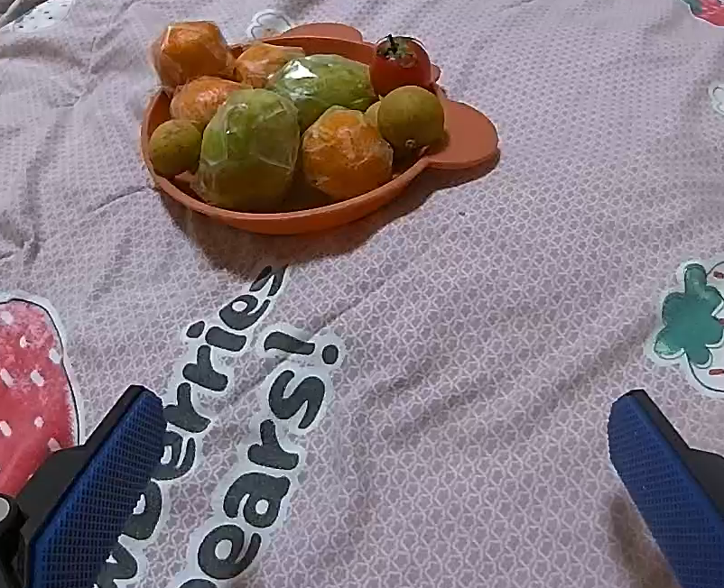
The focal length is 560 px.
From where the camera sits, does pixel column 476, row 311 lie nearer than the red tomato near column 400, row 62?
Yes
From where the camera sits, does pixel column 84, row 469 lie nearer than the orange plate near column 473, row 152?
Yes
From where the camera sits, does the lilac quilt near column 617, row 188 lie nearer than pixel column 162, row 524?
No
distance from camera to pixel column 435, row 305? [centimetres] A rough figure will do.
18 centimetres
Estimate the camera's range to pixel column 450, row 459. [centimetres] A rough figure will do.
15 centimetres
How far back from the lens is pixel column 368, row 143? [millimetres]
198 millimetres
